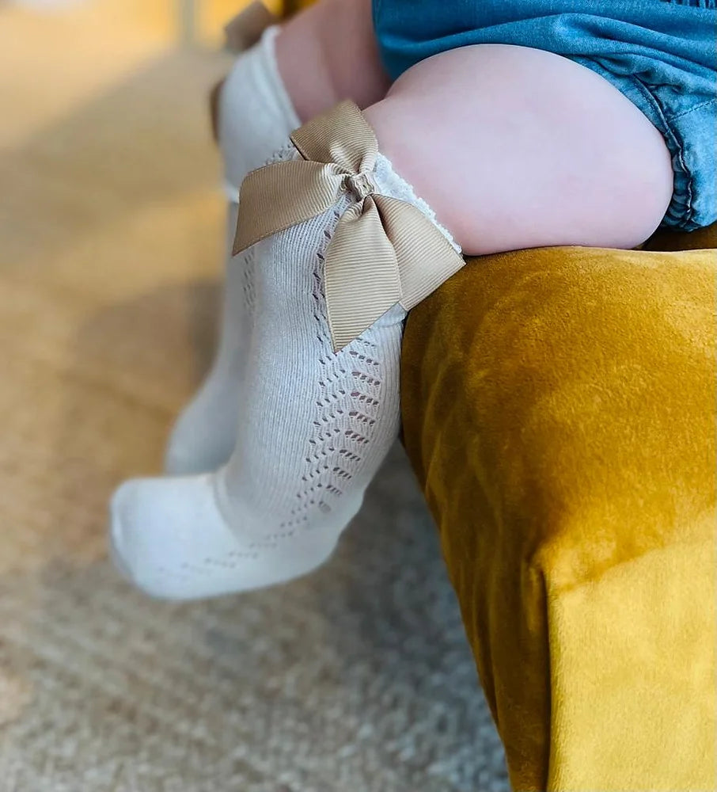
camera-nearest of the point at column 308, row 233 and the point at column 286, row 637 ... the point at column 308, row 233
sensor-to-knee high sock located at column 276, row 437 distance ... 56.8 centimetres
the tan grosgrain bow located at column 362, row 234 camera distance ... 50.7 centimetres
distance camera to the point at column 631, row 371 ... 46.9 centimetres
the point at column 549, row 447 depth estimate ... 45.7 centimetres
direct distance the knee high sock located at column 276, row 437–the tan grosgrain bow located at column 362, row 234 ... 11.0 centimetres
